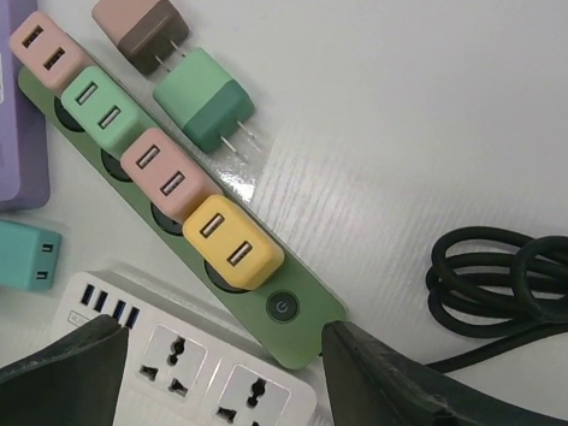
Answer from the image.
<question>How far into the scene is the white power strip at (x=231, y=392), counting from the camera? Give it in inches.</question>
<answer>Approximately 10.0 inches.</answer>
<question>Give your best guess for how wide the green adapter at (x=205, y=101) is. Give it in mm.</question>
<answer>About 50 millimeters, judging by the image.</answer>
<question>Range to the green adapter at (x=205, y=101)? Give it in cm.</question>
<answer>The camera is 26.5 centimeters from the green adapter at (x=205, y=101).</answer>
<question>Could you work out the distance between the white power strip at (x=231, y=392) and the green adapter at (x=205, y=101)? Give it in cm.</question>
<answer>Just about 16.2 centimeters.</answer>
